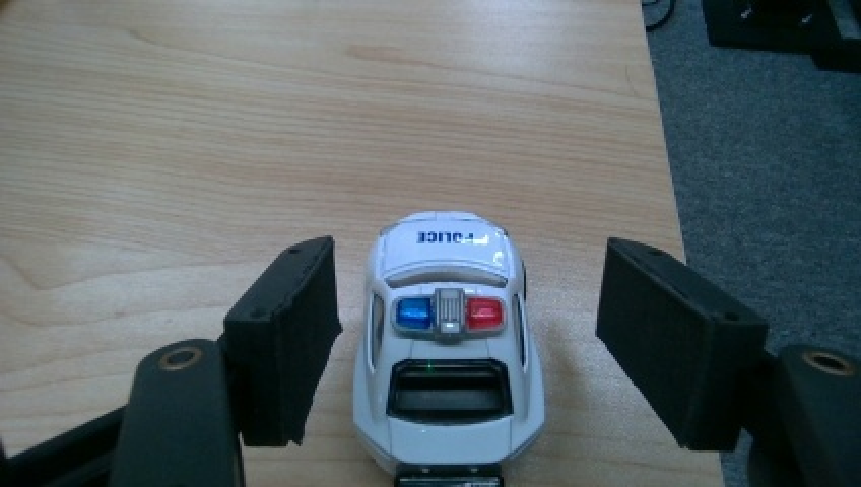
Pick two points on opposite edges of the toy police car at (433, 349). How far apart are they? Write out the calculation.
True size ≈ 3.8 cm
Edge pixels: (358, 349), (535, 349)
Size in pixels = 535 − 358 = 177 px
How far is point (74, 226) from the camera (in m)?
0.137
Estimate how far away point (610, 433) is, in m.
0.109
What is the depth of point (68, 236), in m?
0.136
